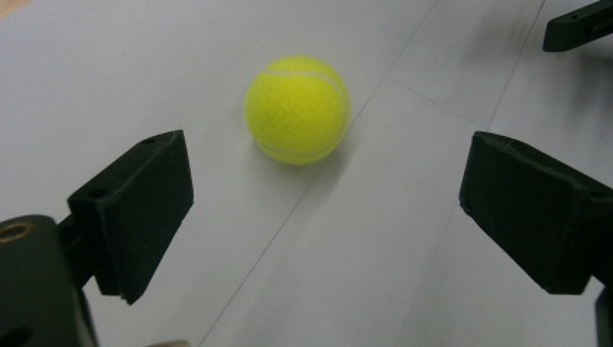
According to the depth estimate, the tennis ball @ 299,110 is 17.1 centimetres from the camera.
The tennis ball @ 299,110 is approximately 6.3 centimetres in width.
